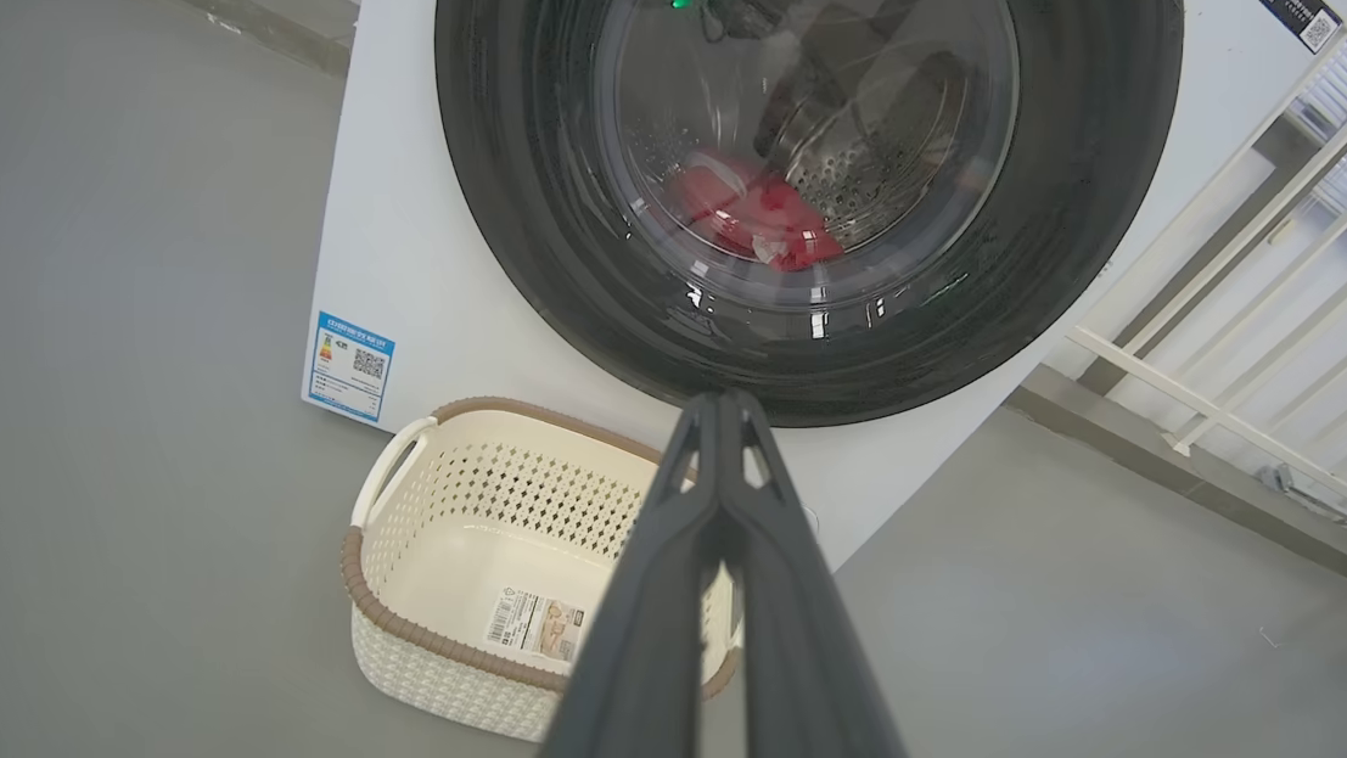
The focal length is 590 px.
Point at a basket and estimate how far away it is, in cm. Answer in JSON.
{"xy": [487, 537], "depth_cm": 53.0}
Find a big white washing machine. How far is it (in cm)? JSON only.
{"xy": [903, 111], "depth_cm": 43.3}
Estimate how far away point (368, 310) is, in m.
0.49
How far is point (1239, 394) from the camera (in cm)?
118.8
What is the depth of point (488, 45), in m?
0.36
